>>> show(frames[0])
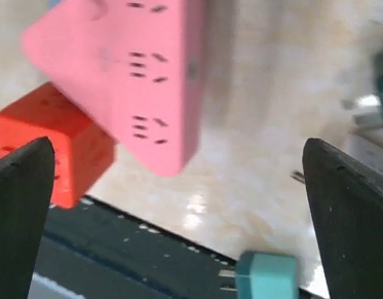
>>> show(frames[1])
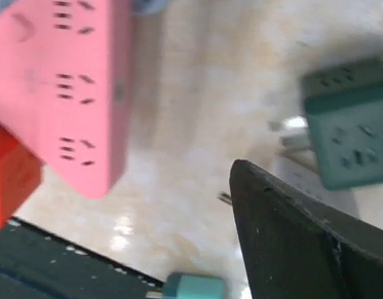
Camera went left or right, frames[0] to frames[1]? right
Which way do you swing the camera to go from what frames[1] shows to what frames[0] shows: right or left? left
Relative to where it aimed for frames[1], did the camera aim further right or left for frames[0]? left
